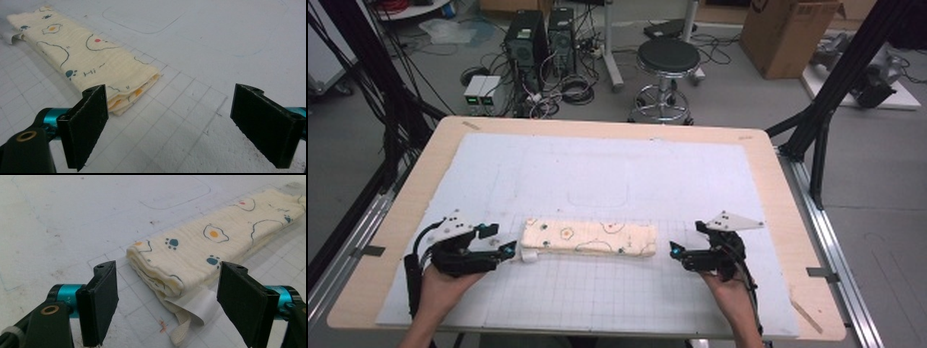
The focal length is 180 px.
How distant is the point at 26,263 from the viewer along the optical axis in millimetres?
171

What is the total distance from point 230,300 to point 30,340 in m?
0.087

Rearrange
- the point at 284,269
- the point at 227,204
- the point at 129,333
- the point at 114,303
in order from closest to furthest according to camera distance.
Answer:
the point at 114,303 → the point at 129,333 → the point at 284,269 → the point at 227,204

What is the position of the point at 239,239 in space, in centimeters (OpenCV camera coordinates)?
(9.6, -2.4, 19.9)

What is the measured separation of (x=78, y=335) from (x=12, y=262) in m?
0.105

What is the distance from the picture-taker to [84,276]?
6.67 inches

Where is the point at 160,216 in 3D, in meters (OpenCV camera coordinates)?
(0.010, -0.063, 0.250)

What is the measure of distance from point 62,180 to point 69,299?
0.275 metres

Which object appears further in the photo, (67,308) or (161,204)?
(161,204)

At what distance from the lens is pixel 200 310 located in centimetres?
14.6

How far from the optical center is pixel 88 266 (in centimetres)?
17.8

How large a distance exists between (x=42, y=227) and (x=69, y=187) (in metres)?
0.100

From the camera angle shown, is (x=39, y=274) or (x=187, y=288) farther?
(x=39, y=274)

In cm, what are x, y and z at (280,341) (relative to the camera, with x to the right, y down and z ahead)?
(10.9, 6.9, 15.1)

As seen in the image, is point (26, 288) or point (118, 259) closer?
point (26, 288)

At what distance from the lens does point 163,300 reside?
0.510 feet

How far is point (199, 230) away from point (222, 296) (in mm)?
113

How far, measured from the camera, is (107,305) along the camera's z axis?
0.277 feet

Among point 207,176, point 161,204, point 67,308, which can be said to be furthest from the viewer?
point 207,176

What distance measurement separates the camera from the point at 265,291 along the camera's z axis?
7.2cm

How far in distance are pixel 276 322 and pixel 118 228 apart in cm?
19.3

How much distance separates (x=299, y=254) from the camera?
0.232 m

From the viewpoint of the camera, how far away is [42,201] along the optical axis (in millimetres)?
240
